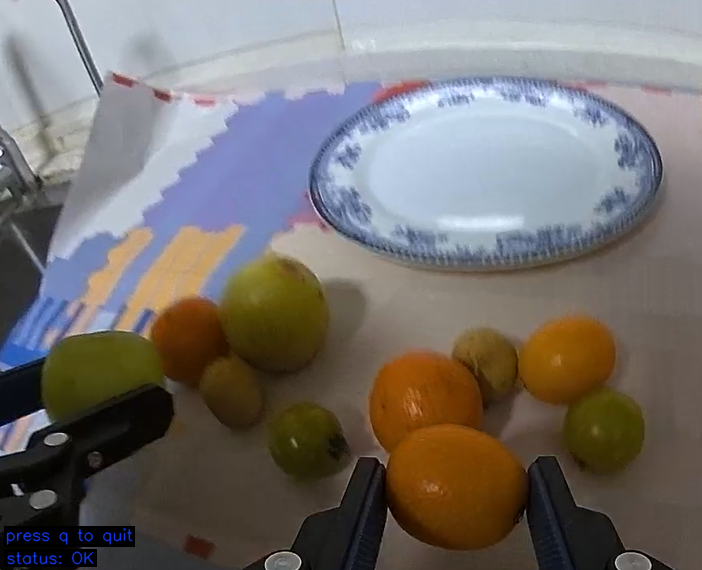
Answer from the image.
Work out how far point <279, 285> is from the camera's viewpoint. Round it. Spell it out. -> Eight inches.
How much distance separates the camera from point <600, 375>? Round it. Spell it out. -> Six inches.
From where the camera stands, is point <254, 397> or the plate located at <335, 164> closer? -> Point <254, 397>.
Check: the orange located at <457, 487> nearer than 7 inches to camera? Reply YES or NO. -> YES.
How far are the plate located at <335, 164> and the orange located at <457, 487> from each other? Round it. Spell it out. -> Ten inches.
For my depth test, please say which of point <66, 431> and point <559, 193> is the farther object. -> Point <559, 193>.
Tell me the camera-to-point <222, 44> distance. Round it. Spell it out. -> Eighteen inches.
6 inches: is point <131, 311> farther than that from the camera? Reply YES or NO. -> YES.
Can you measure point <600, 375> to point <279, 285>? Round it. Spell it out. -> Five inches.
